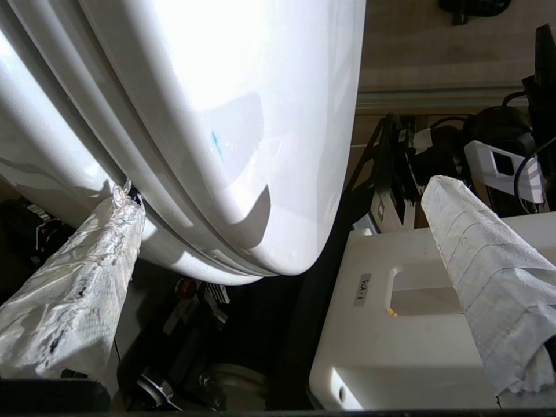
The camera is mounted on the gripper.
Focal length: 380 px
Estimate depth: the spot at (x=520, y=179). It's roughly 0.531 metres from the lens.
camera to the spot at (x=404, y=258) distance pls About 0.392 metres.
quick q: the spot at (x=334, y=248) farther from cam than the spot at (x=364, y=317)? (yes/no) Yes
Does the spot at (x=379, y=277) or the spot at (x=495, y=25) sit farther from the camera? The spot at (x=495, y=25) is more distant.
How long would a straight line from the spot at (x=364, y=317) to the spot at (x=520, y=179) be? 0.339 metres
